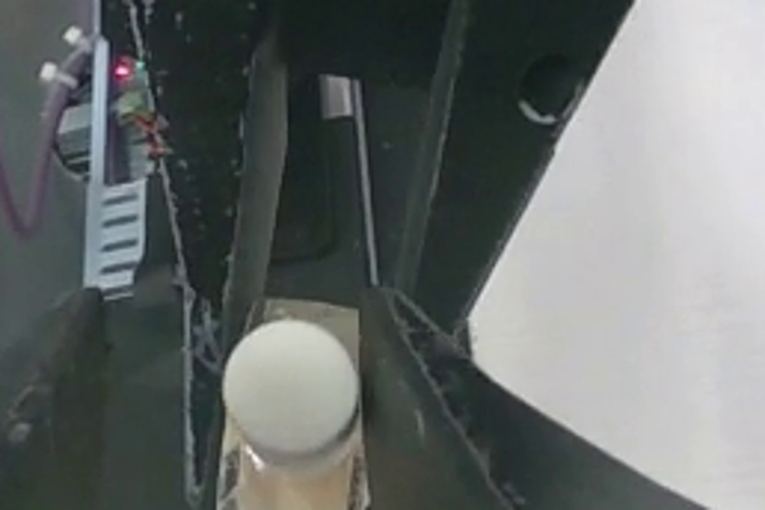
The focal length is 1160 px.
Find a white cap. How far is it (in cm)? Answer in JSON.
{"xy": [289, 389], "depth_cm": 13.2}
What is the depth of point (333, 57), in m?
0.199
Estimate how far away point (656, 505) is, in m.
0.082
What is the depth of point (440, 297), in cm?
16.2
